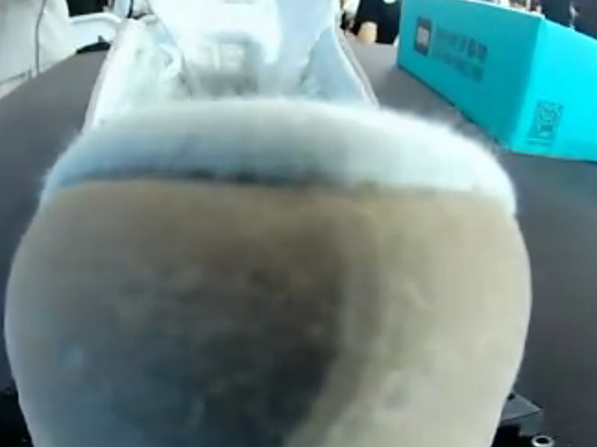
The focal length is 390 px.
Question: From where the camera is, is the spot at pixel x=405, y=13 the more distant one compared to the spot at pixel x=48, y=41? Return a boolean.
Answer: False

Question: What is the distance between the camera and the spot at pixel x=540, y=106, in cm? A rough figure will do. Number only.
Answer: 32

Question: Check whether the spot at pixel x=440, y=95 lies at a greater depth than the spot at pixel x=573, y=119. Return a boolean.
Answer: True

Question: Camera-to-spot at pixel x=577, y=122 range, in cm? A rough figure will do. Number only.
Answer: 33

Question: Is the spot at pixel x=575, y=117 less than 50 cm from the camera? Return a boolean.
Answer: True

